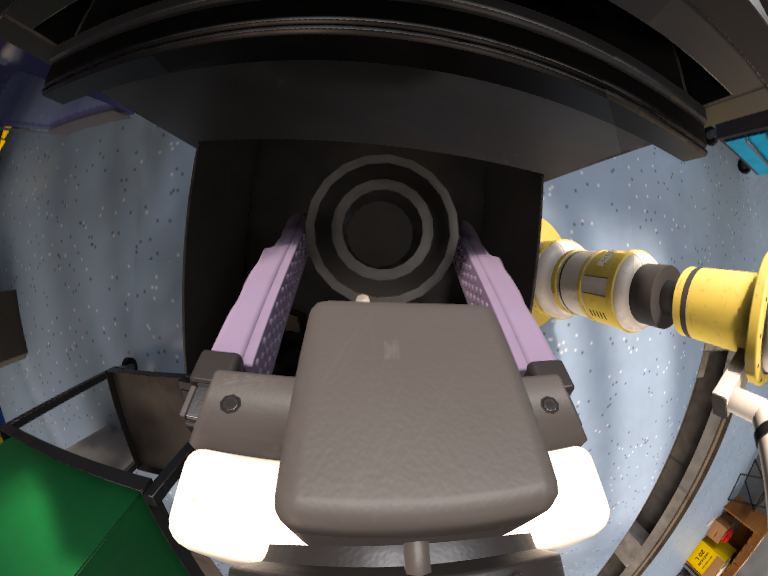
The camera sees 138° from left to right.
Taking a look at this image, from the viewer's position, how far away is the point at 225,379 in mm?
61

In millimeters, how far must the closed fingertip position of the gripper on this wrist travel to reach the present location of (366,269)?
30

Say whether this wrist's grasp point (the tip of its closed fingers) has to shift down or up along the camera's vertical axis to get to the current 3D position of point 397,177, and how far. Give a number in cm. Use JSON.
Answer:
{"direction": "up", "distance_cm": 2.1}

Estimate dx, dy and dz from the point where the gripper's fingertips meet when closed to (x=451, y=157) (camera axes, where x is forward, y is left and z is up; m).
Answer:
(0.355, -0.120, 0.199)

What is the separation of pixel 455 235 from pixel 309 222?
0.225ft

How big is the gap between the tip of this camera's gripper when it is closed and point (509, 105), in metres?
0.132

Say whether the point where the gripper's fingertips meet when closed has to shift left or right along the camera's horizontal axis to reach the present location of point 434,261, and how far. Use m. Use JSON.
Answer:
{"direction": "right", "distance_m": 0.025}

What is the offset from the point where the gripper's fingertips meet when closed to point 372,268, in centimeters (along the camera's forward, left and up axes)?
(-2.0, 0.4, -2.1)

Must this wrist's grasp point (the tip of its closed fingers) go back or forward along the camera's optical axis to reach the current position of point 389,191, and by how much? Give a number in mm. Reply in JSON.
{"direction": "back", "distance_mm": 20}

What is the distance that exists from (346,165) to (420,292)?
0.226 feet

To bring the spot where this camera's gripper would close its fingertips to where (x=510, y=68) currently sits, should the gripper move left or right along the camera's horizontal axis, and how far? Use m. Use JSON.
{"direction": "right", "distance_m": 0.058}

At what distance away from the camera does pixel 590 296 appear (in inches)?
21.03

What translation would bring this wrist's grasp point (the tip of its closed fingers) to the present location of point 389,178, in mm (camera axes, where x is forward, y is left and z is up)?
(-24, -4, 20)

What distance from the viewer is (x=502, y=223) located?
1.482 ft

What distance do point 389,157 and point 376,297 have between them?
0.066 metres

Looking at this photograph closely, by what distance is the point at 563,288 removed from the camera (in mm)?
634

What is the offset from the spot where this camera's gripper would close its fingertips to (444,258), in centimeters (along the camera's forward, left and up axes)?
(-1.8, -3.0, -1.7)

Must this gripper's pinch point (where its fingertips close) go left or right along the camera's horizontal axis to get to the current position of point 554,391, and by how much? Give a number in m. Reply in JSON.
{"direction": "right", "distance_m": 0.040}

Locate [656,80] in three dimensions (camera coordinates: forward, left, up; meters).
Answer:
(0.104, -0.153, 0.116)

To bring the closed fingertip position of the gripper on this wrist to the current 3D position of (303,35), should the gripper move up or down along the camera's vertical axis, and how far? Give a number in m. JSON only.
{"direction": "up", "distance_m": 0.075}
